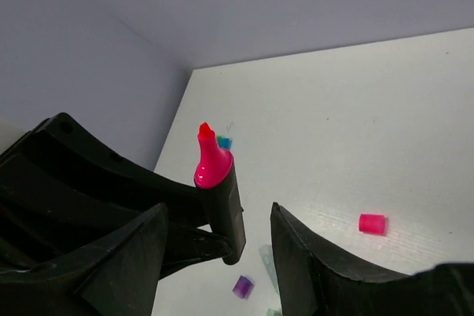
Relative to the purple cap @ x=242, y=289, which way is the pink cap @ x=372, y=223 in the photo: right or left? right
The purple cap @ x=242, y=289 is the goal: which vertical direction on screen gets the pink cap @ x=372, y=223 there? down
